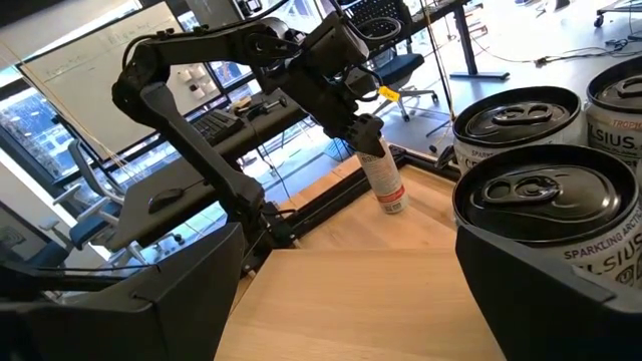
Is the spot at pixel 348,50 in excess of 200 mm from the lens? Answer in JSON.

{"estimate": true}

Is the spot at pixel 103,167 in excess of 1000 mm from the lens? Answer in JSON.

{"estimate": true}

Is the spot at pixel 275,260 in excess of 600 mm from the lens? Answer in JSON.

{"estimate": false}

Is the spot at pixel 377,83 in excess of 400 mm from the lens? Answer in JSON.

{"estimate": true}

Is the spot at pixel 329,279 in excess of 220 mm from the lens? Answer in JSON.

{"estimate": true}

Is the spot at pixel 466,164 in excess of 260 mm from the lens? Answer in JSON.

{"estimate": false}

